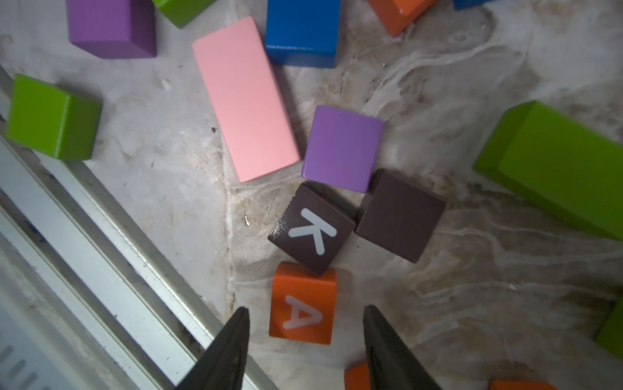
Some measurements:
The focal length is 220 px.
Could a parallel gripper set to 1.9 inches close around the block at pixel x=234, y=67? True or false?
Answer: true
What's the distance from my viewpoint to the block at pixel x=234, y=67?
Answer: about 3.6 inches
